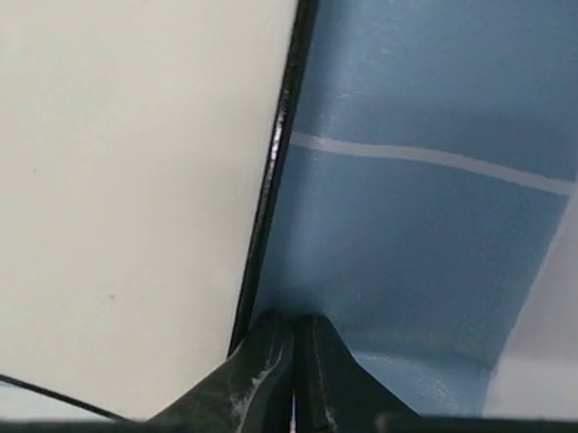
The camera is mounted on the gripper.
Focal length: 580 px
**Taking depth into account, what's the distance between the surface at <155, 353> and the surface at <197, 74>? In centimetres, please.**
7.6 cm.

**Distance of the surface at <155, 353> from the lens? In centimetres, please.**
15.1 cm.

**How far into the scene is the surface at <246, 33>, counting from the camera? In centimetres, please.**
10.7 cm.

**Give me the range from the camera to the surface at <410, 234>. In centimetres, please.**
12.5 cm.

